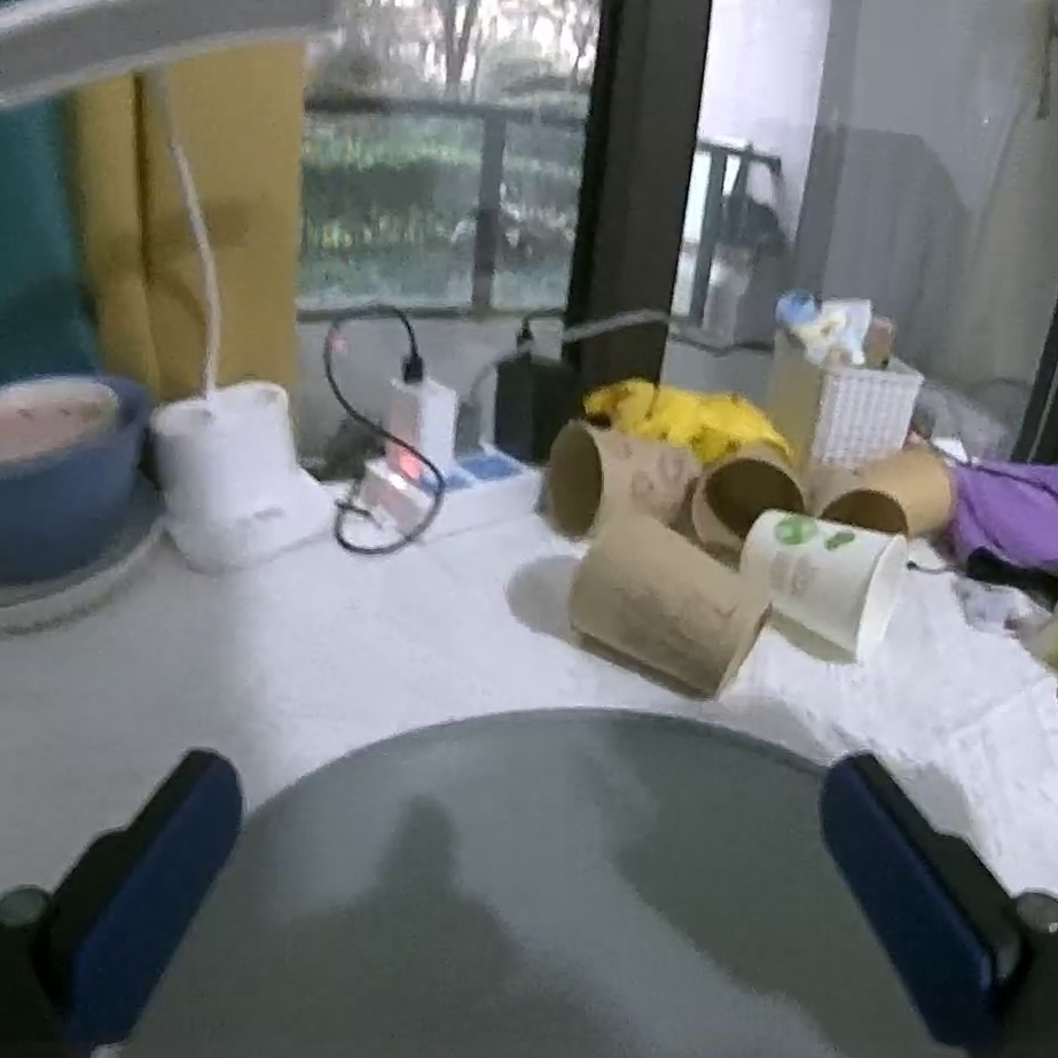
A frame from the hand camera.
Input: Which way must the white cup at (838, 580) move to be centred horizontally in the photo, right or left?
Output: Left.
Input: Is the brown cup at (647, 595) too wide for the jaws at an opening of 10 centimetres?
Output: No.
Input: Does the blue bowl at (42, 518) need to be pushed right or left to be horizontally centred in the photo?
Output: Right.
